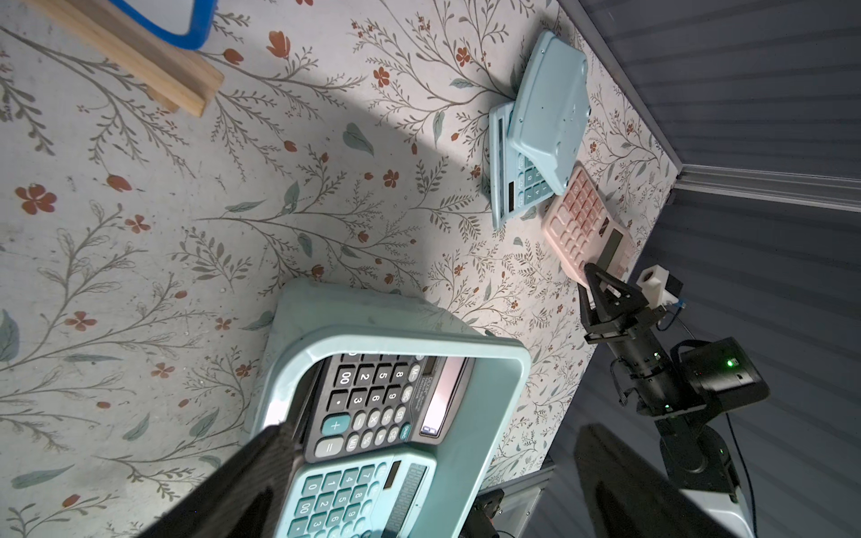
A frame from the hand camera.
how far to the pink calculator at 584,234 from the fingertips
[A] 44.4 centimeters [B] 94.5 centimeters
A
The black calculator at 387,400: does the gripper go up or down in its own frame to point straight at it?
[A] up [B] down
B
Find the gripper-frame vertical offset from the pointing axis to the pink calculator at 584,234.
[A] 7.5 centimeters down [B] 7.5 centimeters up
A
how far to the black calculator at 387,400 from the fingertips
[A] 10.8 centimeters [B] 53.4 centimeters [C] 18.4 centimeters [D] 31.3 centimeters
C
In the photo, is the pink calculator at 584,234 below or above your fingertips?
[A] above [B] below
A
